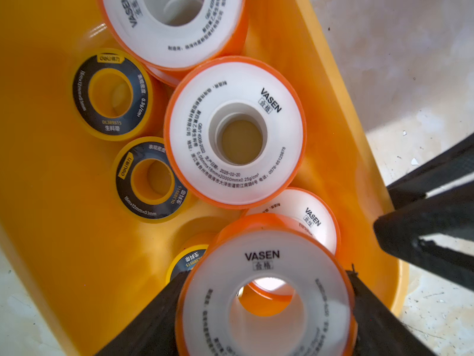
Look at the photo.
Estimate the left/right move needed to align the gripper with the orange sealing tape roll at (222,108). Answer: 0.02 meters left
How much does the wrist need to advance for the fingertips to be even with the orange sealing tape roll at (222,108)? Answer: 0.04 meters
